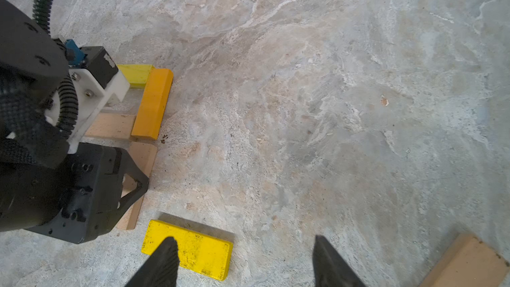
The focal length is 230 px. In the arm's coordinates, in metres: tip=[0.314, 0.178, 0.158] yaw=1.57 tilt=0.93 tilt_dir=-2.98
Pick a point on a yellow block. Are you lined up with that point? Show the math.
Yellow block: pixel (202, 251)
Going straight down, the gripper lands at: (273, 239)
Offset right in the image ≈ -0.069 m
Offset up in the image ≈ -0.010 m
Image right, in the arm's axes = (cos(yaw), sin(yaw)) = (cos(1.57), sin(1.57)) = (0.001, 1.000)
Image up, in the arm's axes = (-sin(yaw), cos(yaw)) = (-1.000, 0.001)
Move = offset right × image right + offset up × image up = -0.069 × (0.001, 1.000) + (-0.010) × (-1.000, 0.001) = (0.010, -0.069) m
New position = tip + move = (0.314, 0.178) + (0.010, -0.069) = (0.324, 0.109) m
Distance to move = √(0.010² + (-0.069)²) = 0.070 m
Lined up (within 0.02 m)? 0.070 ≥ 0.02, so no
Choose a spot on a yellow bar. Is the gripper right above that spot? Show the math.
Yellow bar: pixel (135, 72)
Going straight down, the gripper lands at: (273, 239)
Offset right in the image ≈ -0.184 m
Offset up in the image ≈ 0.199 m
Image right, in the arm's axes = (cos(yaw), sin(yaw)) = (cos(1.57), sin(1.57)) = (0.001, 1.000)
Image up, in the arm's axes = (-sin(yaw), cos(yaw)) = (-1.000, 0.001)
Move = offset right × image right + offset up × image up = -0.184 × (0.001, 1.000) + 0.199 × (-1.000, 0.001) = (-0.199, -0.184) m
New position = tip + move = (0.314, 0.178) + (-0.199, -0.184) = (0.115, -0.006) m
Distance to move = √((-0.199)² + (-0.184)²) = 0.271 m
Lined up (within 0.02 m)? 0.271 ≥ 0.02, so no
